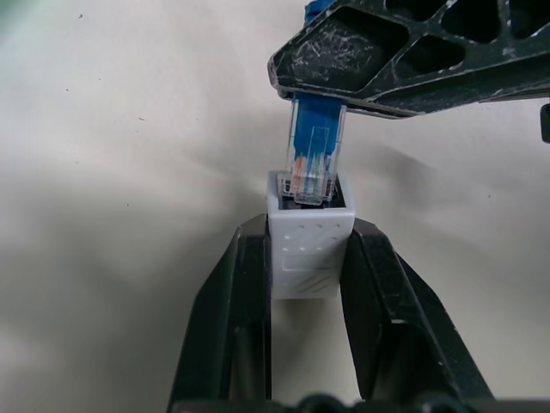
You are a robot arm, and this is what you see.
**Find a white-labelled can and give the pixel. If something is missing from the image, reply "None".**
None

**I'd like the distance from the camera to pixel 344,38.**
0.065 metres

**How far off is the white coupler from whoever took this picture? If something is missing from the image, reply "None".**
0.084 metres

